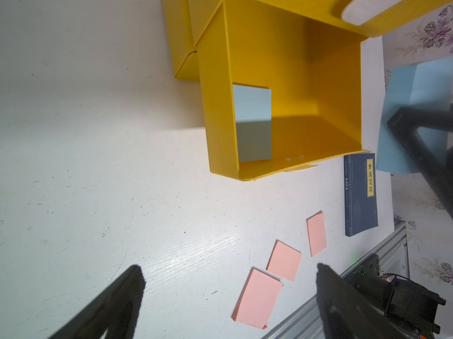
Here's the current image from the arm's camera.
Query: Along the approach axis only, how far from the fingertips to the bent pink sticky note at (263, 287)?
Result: 14.3 cm
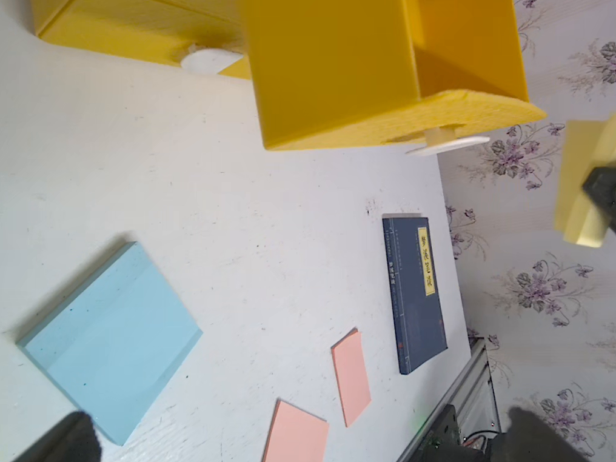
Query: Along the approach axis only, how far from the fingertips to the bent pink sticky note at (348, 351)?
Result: 25.7 cm
